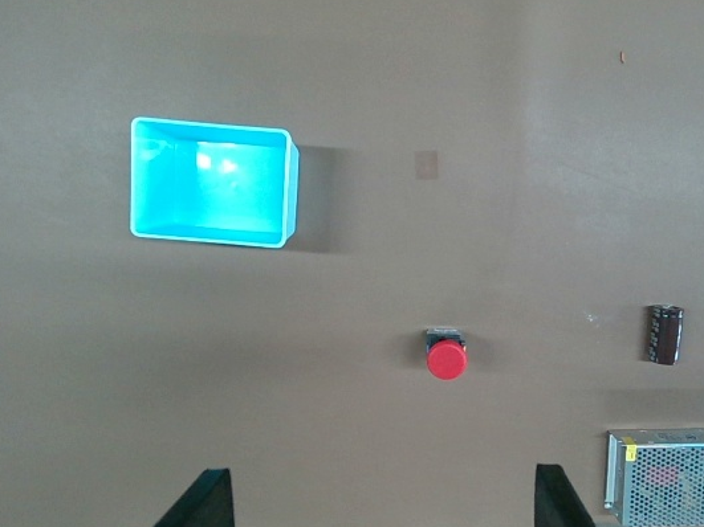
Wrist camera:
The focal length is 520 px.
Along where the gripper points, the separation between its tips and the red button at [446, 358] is 0.327 m.
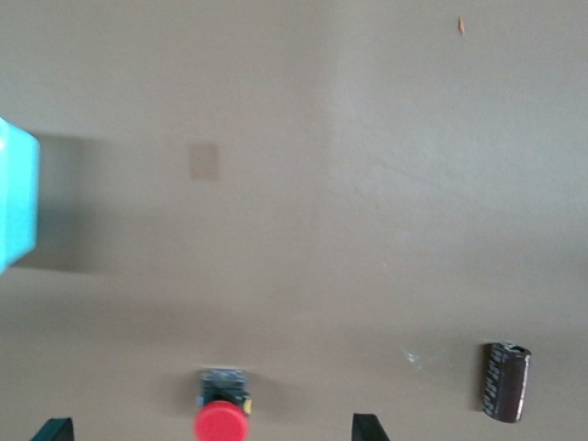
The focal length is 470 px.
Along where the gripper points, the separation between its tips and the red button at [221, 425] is 0.165 m.
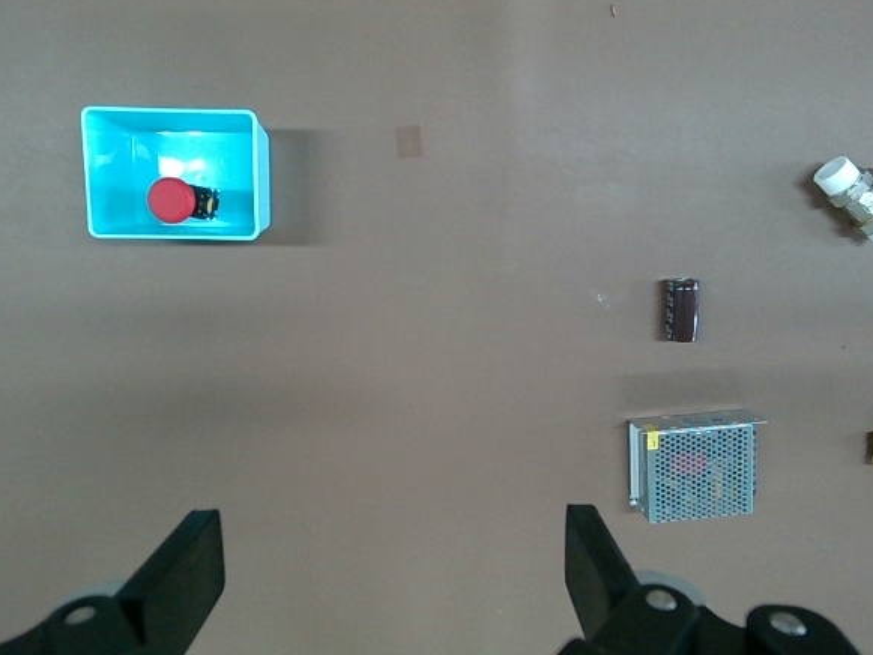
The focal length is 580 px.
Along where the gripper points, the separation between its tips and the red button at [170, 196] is 0.329 m.
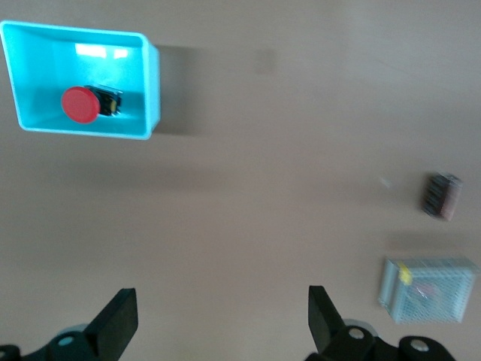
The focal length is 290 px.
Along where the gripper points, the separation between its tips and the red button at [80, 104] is 0.152 m.
